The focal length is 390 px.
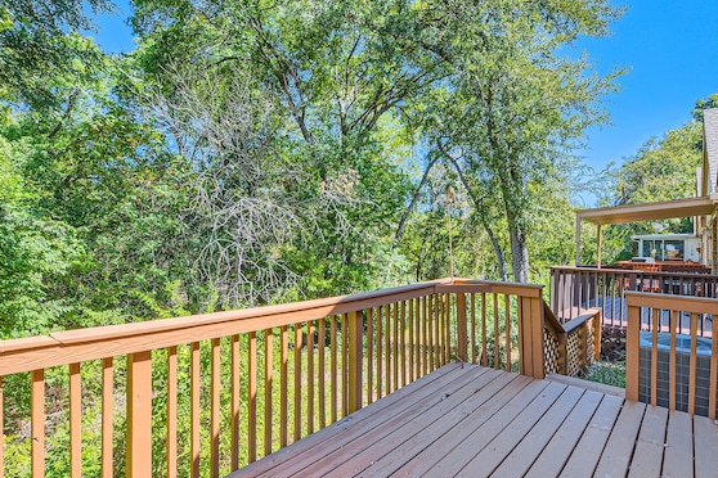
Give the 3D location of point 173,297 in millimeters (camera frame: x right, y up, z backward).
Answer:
(-3049, -966, -6399)

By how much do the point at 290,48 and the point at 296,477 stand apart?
8.40 meters

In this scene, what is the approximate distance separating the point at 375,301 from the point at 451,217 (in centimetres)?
844

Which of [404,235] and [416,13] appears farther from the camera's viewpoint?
[404,235]

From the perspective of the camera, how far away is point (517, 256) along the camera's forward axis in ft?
31.1

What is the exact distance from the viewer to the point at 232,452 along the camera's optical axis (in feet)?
6.80

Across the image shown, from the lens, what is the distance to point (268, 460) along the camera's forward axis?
2.20 metres

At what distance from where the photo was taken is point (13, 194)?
574cm

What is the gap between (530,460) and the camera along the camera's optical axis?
2.10 metres

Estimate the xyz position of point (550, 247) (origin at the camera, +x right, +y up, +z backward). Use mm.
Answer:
(6178, -274, -12315)

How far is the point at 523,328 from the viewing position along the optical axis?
343 centimetres

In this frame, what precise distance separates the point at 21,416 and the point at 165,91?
5776 millimetres

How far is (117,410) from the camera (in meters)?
4.95

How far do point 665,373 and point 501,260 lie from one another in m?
6.90

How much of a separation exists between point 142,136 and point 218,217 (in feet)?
6.95

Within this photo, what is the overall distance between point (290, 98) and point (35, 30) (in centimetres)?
434

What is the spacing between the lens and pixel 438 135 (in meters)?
9.02

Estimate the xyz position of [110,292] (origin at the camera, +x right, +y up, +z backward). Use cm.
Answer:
(-434, -93, -681)

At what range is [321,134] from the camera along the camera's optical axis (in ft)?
28.6

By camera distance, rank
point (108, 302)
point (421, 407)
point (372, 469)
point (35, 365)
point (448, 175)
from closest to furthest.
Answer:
point (35, 365), point (372, 469), point (421, 407), point (108, 302), point (448, 175)

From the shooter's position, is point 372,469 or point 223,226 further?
point 223,226

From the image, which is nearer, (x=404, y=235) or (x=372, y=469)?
(x=372, y=469)

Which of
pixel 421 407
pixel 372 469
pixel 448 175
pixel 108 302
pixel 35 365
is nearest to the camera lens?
pixel 35 365
